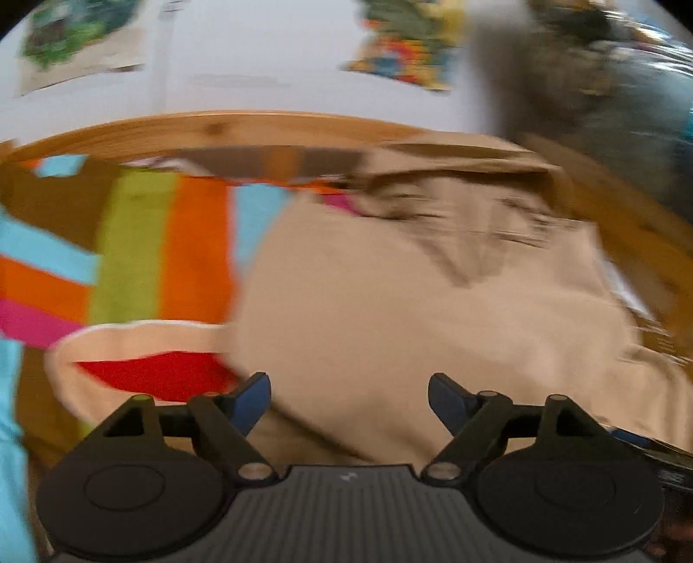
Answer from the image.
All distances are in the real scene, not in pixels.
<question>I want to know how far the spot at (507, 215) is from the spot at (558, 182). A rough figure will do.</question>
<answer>That's roughly 0.11 metres.</answer>
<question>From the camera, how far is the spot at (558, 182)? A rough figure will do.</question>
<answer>I'd estimate 0.40 metres.</answer>
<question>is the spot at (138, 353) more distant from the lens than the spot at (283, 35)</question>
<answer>No</answer>
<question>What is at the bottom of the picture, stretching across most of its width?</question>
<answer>A black robot gripper</answer>
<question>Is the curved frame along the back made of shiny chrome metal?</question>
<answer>No, the curved frame looks like it's made of wood.</answer>
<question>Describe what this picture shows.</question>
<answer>A black gripper is in front of a large piece of beige cloth and a colourful striped cover, with a curved wooden frame and a pale wall behind them.</answer>
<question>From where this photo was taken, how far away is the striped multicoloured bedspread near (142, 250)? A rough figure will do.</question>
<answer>Approximately 0.29 metres.</answer>
